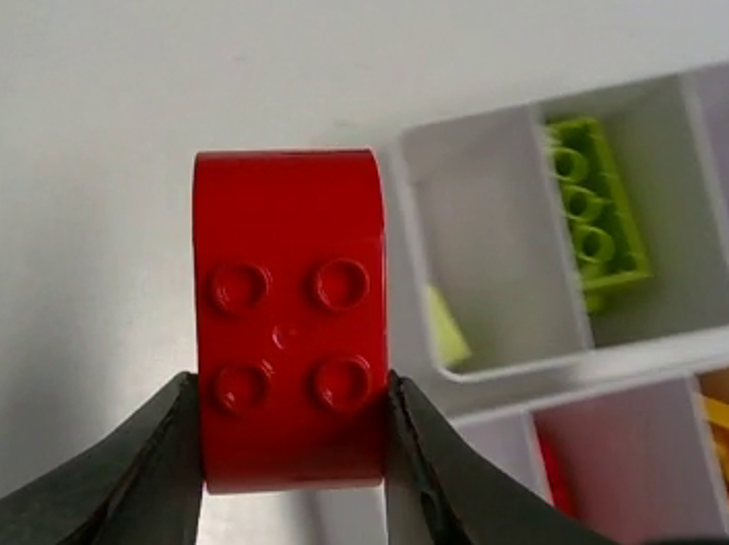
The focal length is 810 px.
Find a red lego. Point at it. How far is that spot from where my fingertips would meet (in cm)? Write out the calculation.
Where the fingertips would meet: at (296, 395), depth ≈ 14.9 cm
Red lego: at (286, 221), depth ≈ 13.4 cm
Ahead = object depth - fingertip depth = 13.4 - 14.9 = -1.5 cm
Right of the fingertips ≈ -0.1 cm
Down from the fingertips ≈ -3.0 cm
Total distance = √(ahead² + right² + down²) = √((-1.5)² + (-0.1)² + (-3.0)²) = 3.4 cm
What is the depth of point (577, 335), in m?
0.279
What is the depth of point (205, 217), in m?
0.133
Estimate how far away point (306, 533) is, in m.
0.325
